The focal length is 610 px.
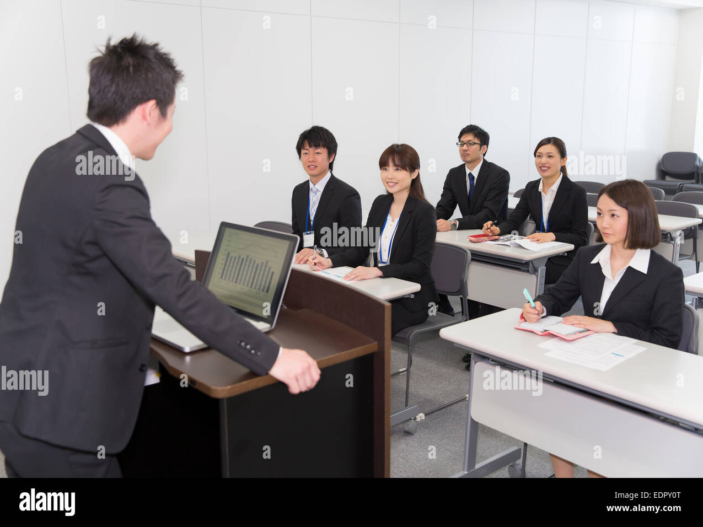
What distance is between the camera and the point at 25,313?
1302 mm

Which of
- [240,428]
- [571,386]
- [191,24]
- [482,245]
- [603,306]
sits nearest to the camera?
[240,428]

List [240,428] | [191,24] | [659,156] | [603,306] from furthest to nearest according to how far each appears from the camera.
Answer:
[659,156]
[191,24]
[603,306]
[240,428]

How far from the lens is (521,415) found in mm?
2248

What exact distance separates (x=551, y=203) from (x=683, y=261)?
11.8 feet

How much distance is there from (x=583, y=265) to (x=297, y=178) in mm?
3874

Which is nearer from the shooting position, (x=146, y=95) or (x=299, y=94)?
(x=146, y=95)

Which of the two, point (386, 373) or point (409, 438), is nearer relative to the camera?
point (386, 373)

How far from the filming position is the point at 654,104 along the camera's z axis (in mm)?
9620

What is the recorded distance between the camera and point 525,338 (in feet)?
7.40

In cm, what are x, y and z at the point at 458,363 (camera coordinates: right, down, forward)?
(70, 66, 400)

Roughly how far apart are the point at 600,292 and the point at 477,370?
611 mm

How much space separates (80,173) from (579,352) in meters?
1.66

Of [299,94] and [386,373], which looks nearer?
[386,373]

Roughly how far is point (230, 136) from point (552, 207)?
9.56 feet

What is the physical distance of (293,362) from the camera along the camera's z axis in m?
1.37

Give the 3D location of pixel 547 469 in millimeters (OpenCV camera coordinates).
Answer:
(874, 919, 2705)

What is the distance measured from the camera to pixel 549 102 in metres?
8.14

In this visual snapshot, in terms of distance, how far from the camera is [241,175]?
18.7 feet

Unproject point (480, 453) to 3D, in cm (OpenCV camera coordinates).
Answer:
(61, 90, 287)

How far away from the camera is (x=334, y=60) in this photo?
606 cm

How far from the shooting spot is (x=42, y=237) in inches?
50.3
